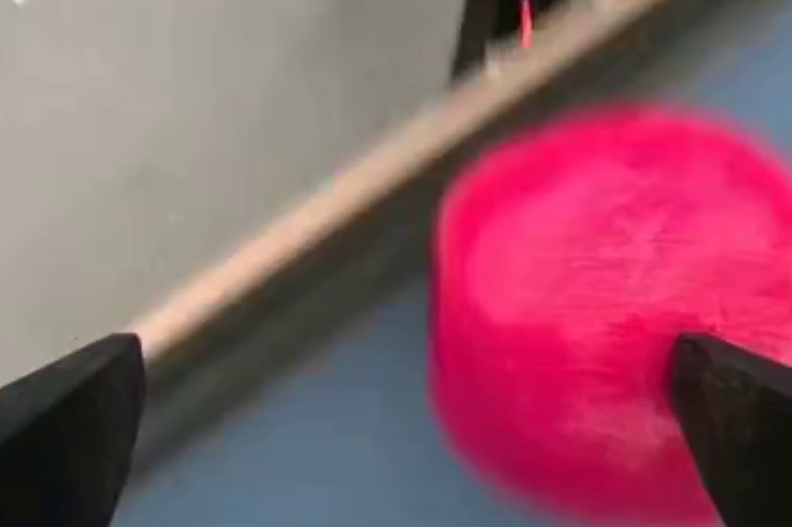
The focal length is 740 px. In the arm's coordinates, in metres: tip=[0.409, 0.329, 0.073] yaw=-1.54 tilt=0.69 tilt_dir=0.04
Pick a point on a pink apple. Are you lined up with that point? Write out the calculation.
Pink apple: pixel (608, 288)
Going straight down, the gripper lands at: (387, 423)
Offset right in the picture ≈ 0.031 m
Offset up in the picture ≈ 0.014 m
Picture right, in the arm's axes = (cos(yaw), sin(yaw)) = (cos(-1.54), sin(-1.54)) = (0.031, -1.000)
Picture up, in the arm's axes = (-sin(yaw), cos(yaw)) = (1.000, 0.031)
Move = offset right × picture right + offset up × picture up = 0.031 × (0.031, -1.000) + 0.014 × (1.000, 0.031) = (0.015, -0.031) m
Target = tip + move = (0.409, 0.329) + (0.015, -0.031) = (0.424, 0.298) m
Distance to move = √(0.015² + (-0.031)²) = 0.034 m
Lined up (within 0.02 m)? 0.034 ≥ 0.02, so no
